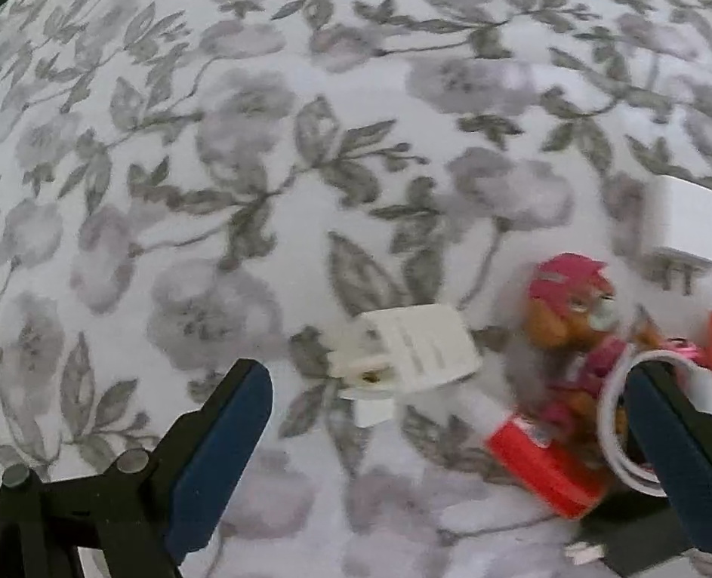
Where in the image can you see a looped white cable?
[629,429]

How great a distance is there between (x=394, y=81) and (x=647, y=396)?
0.212 m

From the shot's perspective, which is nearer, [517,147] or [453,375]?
[453,375]

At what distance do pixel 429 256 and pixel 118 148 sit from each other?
0.207 metres

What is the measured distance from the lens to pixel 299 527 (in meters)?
0.184

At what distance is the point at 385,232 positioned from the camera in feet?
0.728

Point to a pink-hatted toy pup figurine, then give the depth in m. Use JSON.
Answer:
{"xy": [572, 324], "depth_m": 0.170}

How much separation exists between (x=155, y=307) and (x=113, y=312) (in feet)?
0.090

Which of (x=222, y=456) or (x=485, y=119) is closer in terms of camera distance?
(x=222, y=456)

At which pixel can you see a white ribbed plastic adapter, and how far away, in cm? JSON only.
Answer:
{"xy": [406, 352], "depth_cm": 15.6}

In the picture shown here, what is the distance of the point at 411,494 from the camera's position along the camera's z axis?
18.4cm

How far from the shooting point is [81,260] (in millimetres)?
238

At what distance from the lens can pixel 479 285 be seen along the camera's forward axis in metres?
0.209

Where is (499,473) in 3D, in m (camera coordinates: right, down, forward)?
(0.058, 0.081, 0.182)

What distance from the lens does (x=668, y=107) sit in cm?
22.6

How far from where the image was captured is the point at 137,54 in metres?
0.290

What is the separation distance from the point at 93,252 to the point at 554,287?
9.54 inches

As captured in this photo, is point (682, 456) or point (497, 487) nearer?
point (682, 456)

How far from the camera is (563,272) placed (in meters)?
0.172

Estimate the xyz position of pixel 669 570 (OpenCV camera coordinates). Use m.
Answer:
(0.137, 0.141, 0.153)
